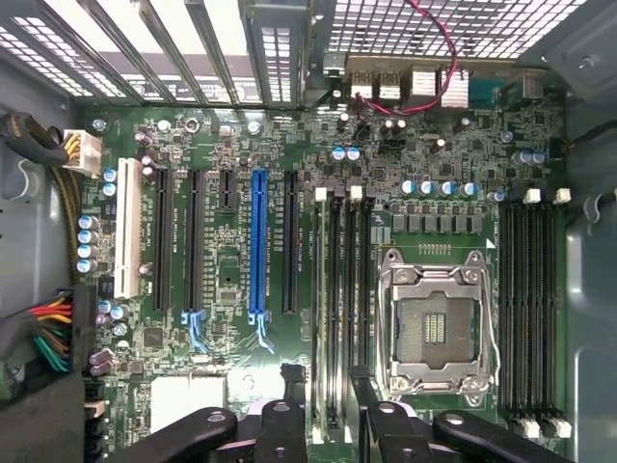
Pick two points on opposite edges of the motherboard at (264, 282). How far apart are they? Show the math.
Physical size ~ 30.8 cm
Edges: (99, 286), (563, 276)
Size in the image = sqrt((563 - 99)**2 + (286 - 276)**2) = 464 px
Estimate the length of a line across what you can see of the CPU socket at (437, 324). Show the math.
Physical size ~ 8.4 cm
Edges: (436, 393), (439, 264)
Size in the image = sqrt((439 - 436)**2 + (393 - 264)**2) = 129 px
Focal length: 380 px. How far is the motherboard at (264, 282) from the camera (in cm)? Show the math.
Depth = focal length * physical size / size in the image = 380 * 30.8 / 464 = 25.2 cm
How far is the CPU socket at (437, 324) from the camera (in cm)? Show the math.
Depth = focal length * physical size / size in the image = 380 * 8.4 / 129 = 24.7 cm
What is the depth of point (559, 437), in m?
0.238
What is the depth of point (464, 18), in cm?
18.3
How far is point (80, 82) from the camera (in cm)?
21.5
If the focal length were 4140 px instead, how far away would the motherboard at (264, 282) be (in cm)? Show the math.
Depth = focal length * physical size / size in the image = 4140 * 30.8 / 464 = 274.8 cm
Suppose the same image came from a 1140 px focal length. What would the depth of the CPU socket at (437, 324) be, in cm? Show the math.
Depth = focal length * physical size / size in the image = 1140 * 8.4 / 129 = 74.2 cm
